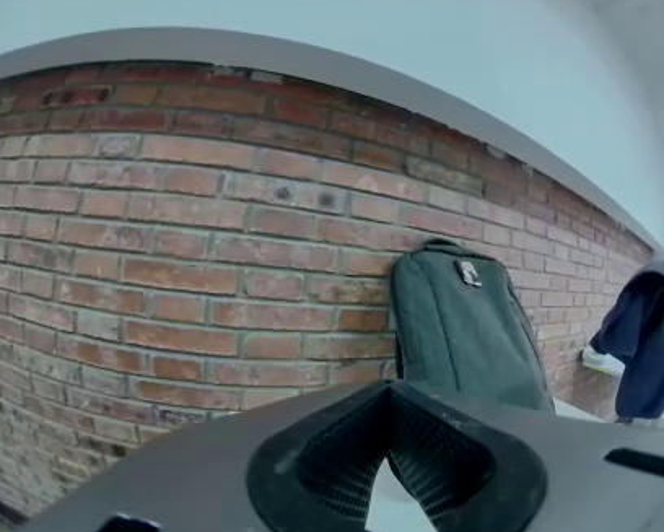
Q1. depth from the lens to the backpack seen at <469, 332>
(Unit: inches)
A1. 12.5 in

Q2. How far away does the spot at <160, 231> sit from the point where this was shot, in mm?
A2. 424 mm

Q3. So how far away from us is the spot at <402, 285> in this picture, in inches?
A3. 15.4 in

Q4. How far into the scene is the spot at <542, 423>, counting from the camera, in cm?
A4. 5.4 cm

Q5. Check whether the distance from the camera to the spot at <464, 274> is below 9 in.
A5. No

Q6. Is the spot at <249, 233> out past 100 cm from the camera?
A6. No

